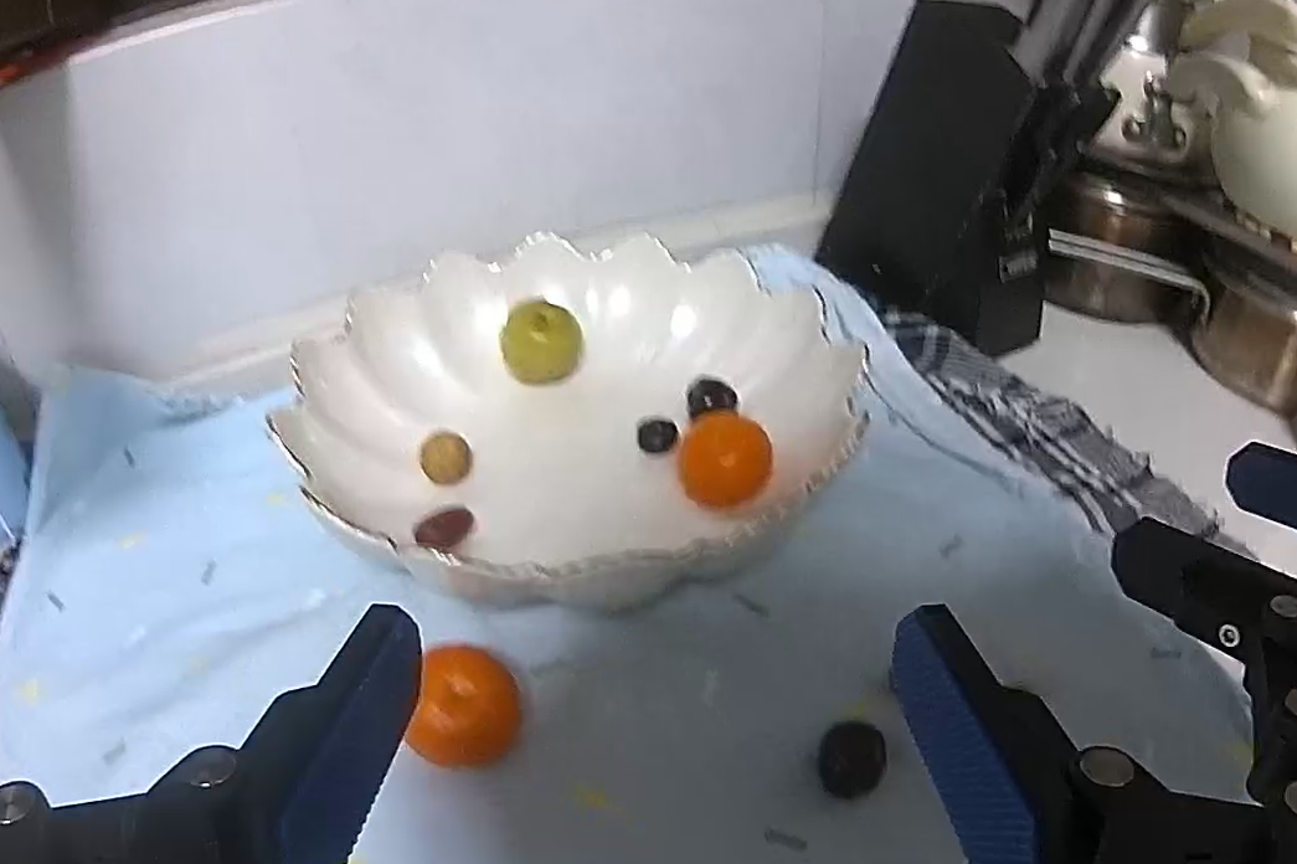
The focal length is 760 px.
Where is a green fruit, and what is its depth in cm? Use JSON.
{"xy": [539, 343], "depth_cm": 42.5}
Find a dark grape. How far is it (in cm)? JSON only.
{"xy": [849, 759], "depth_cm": 23.7}
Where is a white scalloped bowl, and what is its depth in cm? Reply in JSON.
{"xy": [369, 365], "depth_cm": 40.3}
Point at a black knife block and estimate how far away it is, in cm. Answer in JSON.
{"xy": [952, 179], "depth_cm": 43.6}
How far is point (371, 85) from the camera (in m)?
0.385
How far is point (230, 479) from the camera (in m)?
0.377
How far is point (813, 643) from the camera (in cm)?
29.7
